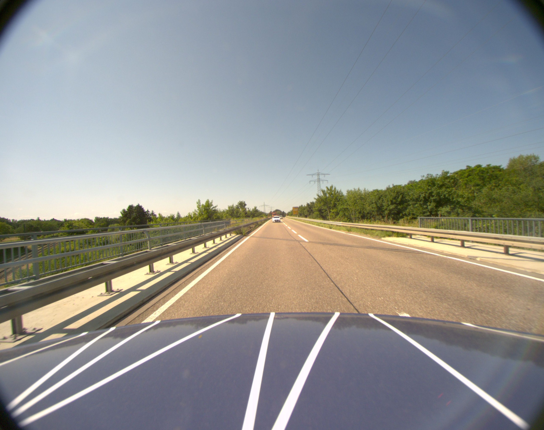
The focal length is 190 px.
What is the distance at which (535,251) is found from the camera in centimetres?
487

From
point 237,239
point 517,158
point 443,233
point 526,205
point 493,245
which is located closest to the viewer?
point 493,245

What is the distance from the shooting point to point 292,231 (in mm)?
20920

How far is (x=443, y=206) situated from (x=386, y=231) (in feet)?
30.8

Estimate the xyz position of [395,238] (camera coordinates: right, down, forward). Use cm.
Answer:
(680, 116, 1059)

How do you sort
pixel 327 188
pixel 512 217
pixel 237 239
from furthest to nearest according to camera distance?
pixel 327 188 → pixel 512 217 → pixel 237 239

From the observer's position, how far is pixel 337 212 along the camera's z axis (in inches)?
1576

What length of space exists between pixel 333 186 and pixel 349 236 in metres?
29.0

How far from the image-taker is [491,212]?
20229 millimetres

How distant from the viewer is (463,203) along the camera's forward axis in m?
14.3

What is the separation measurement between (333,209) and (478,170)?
2573cm

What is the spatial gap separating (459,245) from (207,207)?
26.9 metres

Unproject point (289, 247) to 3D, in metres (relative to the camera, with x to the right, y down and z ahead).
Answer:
(0.90, 1.63, 10.46)

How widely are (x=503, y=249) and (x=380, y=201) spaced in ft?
93.4

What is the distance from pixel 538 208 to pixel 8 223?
13576cm

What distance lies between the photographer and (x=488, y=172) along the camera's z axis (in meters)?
39.1

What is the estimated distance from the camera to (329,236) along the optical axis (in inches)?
595

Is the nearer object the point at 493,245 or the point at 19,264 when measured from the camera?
the point at 19,264

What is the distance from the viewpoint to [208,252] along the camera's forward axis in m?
8.73

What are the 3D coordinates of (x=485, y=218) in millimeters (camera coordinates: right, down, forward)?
(20100, 109, 18068)

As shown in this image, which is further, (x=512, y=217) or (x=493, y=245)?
(x=512, y=217)

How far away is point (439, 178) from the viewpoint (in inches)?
645

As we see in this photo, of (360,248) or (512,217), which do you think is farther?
(512,217)
